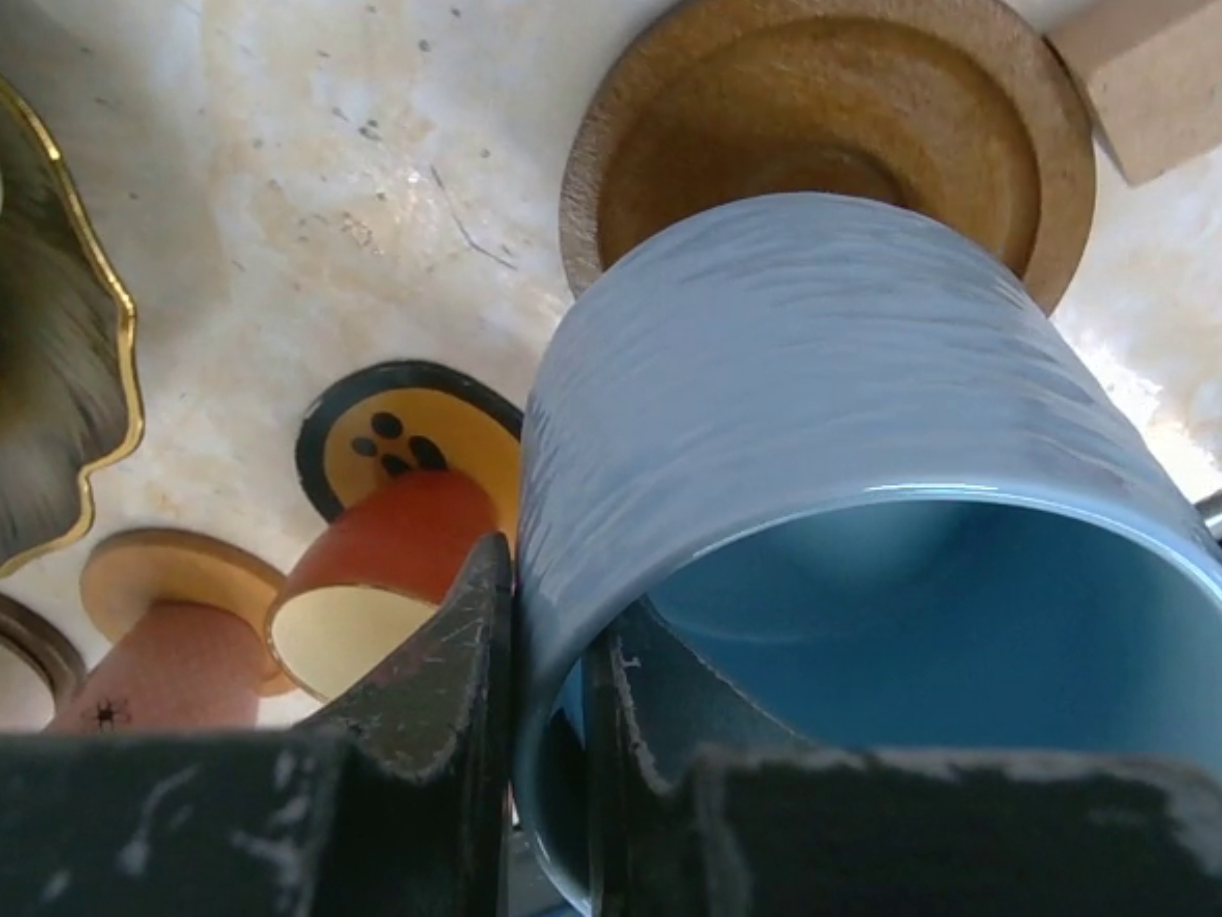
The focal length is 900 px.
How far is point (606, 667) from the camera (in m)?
0.091
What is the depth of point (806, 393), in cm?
9.9
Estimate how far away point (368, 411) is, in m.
0.254
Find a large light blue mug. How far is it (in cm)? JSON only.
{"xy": [837, 459], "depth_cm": 9.0}
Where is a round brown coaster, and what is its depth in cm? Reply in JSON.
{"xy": [843, 75], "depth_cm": 17.1}
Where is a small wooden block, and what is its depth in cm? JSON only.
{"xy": [1167, 54], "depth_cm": 14.7}
